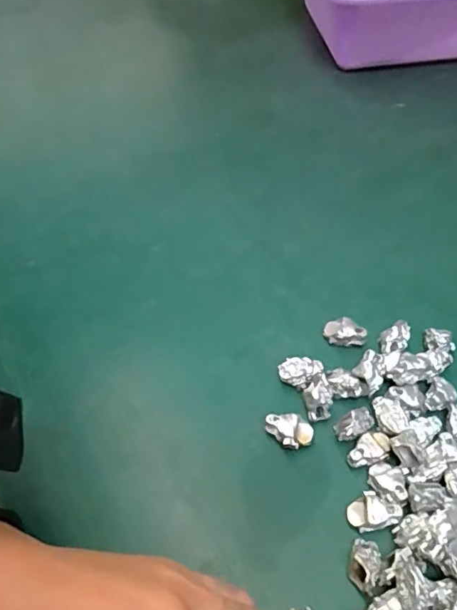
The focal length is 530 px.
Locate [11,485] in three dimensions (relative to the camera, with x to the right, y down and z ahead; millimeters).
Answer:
(-110, 93, 272)

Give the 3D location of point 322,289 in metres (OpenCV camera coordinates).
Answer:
(0.064, -0.009, 0.363)

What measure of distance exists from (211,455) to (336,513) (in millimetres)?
75

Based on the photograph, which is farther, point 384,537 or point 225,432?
point 225,432

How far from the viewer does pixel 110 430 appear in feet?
0.981

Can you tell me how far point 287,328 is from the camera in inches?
13.35

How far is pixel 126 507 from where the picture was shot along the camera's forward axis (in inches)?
10.54

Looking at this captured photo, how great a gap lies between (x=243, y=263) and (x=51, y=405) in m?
0.157

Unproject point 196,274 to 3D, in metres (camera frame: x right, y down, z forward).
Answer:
(-0.021, -0.020, 0.374)

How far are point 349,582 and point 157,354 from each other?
0.565 ft

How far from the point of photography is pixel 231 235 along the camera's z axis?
1.303 ft

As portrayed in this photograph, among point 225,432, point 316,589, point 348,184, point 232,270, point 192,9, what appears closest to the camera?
point 316,589

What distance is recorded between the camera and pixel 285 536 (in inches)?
9.59

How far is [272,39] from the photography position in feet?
1.924

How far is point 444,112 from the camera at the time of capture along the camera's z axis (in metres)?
0.490

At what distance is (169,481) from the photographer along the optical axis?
277 millimetres

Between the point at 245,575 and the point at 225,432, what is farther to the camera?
the point at 225,432

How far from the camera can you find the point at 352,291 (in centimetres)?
35.7

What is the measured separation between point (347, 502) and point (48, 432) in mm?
167

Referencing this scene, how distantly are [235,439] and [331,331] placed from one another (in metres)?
0.090

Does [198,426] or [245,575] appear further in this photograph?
[198,426]

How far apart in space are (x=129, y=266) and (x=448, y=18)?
37.9cm

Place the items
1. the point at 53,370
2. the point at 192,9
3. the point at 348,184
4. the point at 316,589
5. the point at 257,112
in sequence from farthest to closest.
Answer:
the point at 192,9, the point at 257,112, the point at 348,184, the point at 53,370, the point at 316,589
